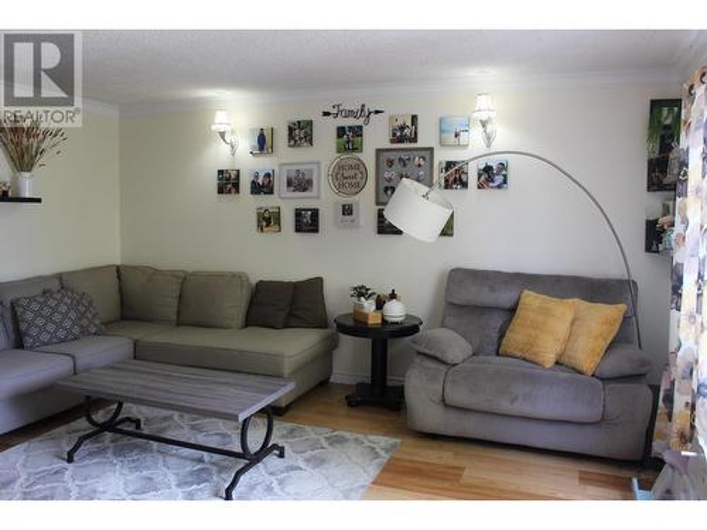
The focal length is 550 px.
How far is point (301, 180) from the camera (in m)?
4.465
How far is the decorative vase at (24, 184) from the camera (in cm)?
411.3
